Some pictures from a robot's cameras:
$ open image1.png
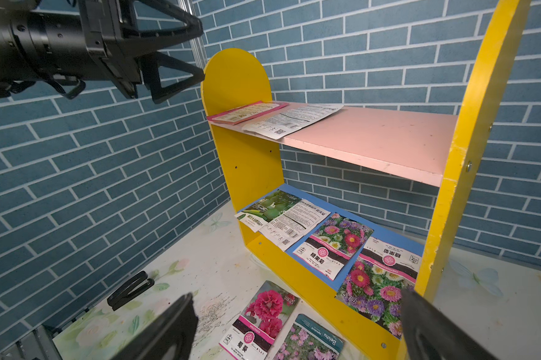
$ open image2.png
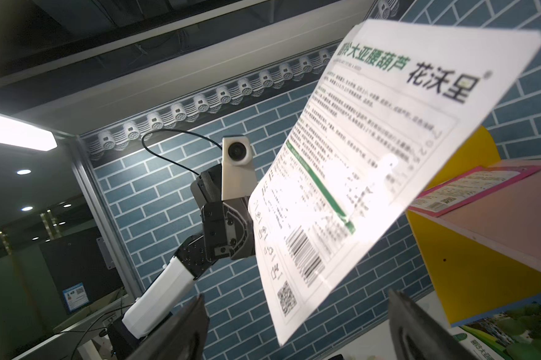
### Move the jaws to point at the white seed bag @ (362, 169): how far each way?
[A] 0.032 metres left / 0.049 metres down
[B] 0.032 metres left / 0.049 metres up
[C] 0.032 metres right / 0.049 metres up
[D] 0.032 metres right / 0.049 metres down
[C]

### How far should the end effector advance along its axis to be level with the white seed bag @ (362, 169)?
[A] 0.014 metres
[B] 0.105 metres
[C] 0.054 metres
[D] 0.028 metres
[D]

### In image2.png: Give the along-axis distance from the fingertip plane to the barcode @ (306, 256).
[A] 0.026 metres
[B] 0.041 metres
[A]

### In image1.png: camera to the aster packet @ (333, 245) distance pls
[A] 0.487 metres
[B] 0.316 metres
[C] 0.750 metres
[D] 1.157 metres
[A]

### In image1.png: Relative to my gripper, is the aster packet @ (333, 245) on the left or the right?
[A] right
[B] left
[A]

